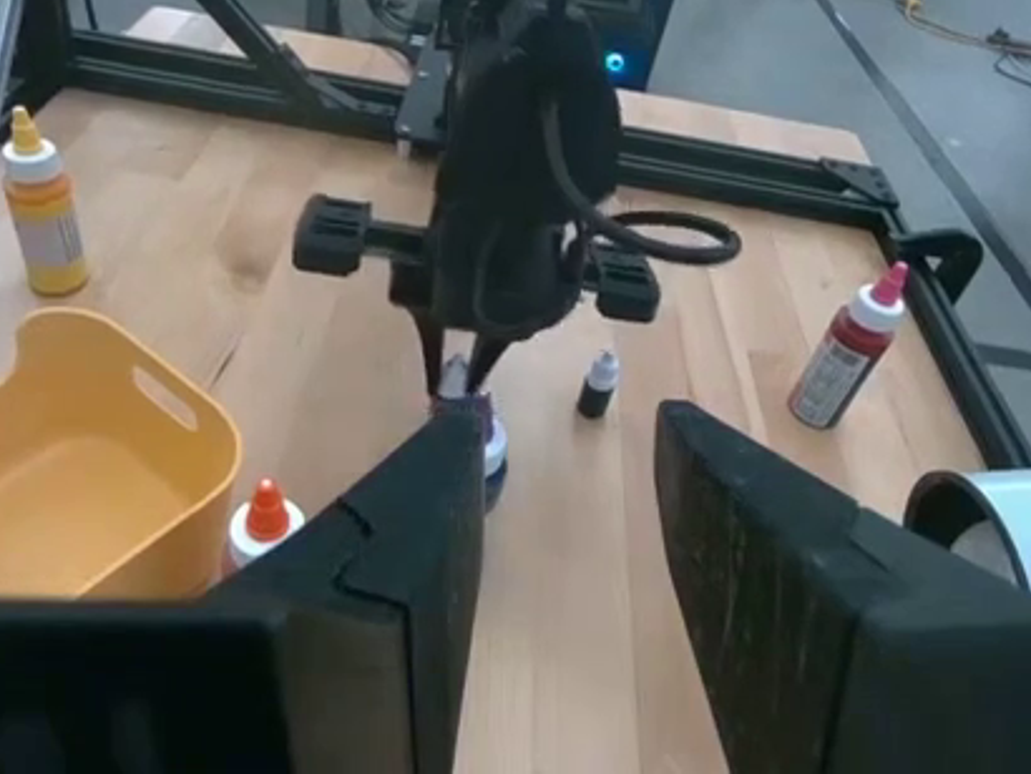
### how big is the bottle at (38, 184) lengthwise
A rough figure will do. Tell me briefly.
Looks like 112mm.

